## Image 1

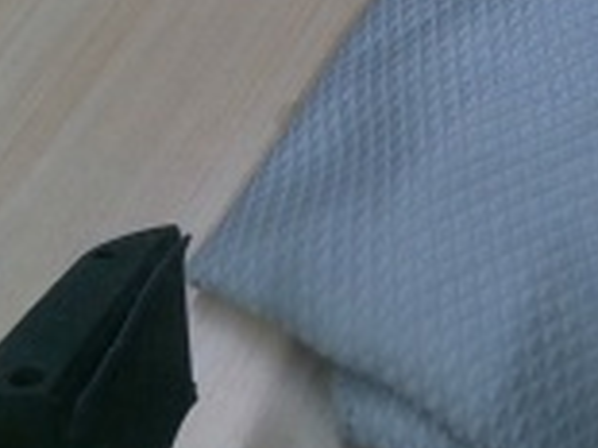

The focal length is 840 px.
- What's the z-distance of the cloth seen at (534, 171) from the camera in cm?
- Approximately 14.0 centimeters
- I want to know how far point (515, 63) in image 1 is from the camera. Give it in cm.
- Approximately 15.1 centimeters
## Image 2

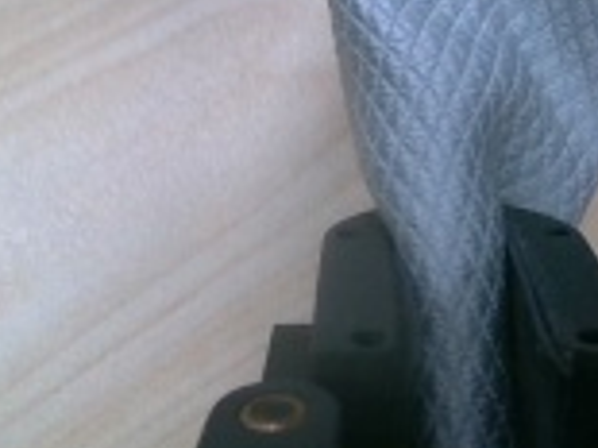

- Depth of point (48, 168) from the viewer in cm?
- Approximately 15.3 centimeters
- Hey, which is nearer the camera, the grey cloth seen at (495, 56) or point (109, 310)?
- The grey cloth seen at (495, 56)
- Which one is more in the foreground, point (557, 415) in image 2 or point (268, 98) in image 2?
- Point (557, 415) in image 2
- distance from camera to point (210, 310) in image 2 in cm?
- Approximately 15.2 centimeters
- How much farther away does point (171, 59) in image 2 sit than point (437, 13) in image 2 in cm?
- Approximately 6.6 centimeters
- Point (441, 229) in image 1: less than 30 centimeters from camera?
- Yes
